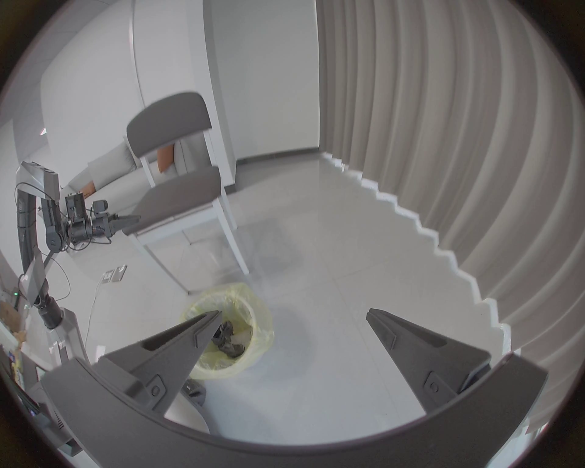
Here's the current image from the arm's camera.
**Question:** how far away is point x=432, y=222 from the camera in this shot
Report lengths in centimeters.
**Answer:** About 76.0 cm.

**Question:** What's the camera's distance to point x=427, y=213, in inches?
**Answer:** About 30.9 in.

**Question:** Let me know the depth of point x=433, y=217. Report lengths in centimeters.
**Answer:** About 74.8 cm.

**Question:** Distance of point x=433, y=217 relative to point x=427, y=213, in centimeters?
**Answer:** About 4.6 cm.

